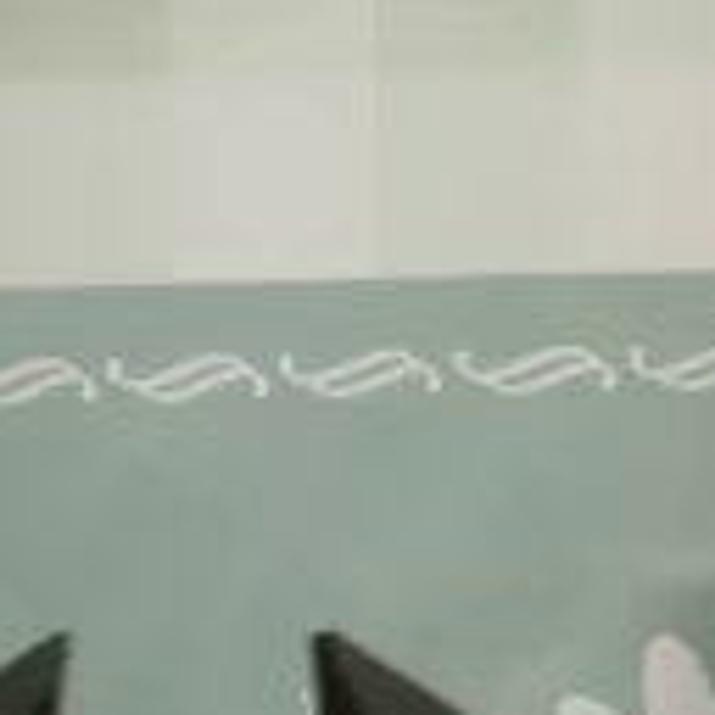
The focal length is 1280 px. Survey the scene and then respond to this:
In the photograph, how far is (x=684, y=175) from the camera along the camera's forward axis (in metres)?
0.28

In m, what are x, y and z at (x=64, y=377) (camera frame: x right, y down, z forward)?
(-0.064, 0.004, 0.274)

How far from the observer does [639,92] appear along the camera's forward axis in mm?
280

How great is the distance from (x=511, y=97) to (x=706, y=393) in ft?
0.26

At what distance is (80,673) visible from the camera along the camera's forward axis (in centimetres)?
28.2

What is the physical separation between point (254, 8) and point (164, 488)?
104mm

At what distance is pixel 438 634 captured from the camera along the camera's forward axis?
291 millimetres

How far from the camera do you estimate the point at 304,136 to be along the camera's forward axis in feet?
0.90

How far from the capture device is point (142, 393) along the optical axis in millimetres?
276

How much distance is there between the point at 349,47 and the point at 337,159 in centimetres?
2.3

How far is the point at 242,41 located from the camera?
0.27m

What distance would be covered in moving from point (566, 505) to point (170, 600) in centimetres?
9.0

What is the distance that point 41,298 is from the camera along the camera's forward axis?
271mm

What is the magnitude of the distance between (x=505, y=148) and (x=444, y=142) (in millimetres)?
13

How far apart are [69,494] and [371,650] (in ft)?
0.25

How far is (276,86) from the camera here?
270mm

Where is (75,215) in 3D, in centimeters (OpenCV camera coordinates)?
(-6.0, -3.1, 26.9)

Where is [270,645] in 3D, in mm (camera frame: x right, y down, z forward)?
(-19, 65, 286)
